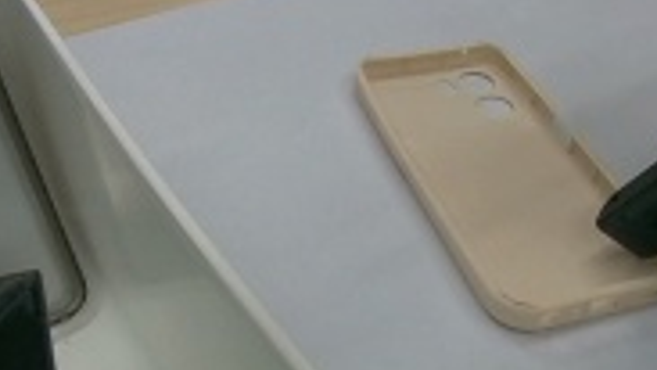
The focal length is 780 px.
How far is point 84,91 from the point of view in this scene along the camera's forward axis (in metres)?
0.200

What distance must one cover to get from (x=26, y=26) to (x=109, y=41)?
16.7 cm

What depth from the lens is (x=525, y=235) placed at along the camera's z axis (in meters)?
0.304

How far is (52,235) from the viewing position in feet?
0.849

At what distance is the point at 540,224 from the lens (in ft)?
1.016

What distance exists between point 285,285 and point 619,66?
23.6cm

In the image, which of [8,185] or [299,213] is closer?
[8,185]

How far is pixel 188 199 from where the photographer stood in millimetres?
312

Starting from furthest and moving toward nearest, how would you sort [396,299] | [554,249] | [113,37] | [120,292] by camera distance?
[113,37] > [554,249] > [396,299] > [120,292]

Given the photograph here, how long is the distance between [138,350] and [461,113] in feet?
0.624

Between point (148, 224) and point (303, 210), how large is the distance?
129mm

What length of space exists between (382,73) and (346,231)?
11.3cm

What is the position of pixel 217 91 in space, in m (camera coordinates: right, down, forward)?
(-0.051, -0.043, 0.371)

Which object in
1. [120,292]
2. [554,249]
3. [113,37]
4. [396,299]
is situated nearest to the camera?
[120,292]

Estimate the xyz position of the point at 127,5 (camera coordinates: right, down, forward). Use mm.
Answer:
(-119, -106, 480)

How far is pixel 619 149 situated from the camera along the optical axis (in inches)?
13.90

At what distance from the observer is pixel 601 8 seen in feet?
1.505

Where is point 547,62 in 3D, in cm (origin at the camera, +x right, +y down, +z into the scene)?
(11.5, -6.4, 40.9)

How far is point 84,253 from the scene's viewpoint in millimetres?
266

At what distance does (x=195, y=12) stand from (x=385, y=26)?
4.02 inches

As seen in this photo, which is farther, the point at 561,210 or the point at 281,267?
the point at 561,210

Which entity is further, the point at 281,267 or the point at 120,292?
the point at 281,267

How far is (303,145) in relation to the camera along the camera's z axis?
34.4 cm
